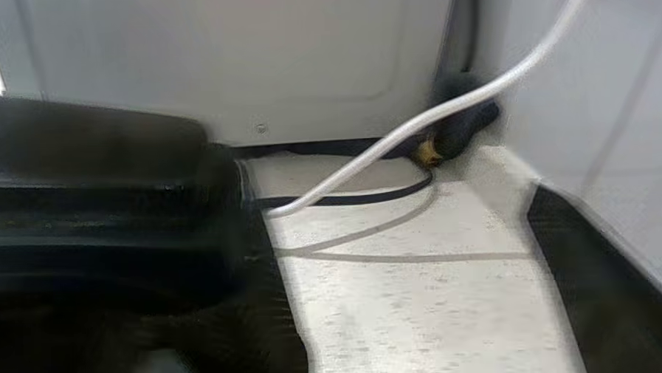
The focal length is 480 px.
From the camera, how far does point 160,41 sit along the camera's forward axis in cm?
35.0

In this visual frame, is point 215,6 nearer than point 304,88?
Yes

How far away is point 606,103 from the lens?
1.015ft

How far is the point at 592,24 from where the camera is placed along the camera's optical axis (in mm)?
317

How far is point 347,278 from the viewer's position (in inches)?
12.55

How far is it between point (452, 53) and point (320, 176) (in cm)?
15.7

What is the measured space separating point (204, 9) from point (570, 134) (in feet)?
0.890

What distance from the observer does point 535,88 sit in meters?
0.369

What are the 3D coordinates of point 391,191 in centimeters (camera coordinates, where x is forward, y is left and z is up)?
(40.0, -5.0, -0.6)

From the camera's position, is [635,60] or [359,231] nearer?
[635,60]

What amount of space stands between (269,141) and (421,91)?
145 millimetres

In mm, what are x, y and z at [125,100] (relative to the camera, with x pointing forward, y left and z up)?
(365, 156, 64)

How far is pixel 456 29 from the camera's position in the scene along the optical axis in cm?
41.8

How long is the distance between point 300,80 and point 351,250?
151 mm

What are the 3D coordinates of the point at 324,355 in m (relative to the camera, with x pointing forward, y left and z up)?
(0.266, 0.004, -0.096)

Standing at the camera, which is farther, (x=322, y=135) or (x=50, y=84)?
(x=322, y=135)

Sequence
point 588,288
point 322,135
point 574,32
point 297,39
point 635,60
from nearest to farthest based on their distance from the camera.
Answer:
point 588,288 → point 635,60 → point 574,32 → point 297,39 → point 322,135

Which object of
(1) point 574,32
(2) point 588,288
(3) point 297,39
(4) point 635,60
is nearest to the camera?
(2) point 588,288

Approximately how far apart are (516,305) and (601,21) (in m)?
0.187

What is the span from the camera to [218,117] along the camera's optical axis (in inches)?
15.63

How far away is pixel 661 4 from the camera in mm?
275

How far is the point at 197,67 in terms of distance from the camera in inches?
14.53

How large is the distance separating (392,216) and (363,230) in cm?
3.3
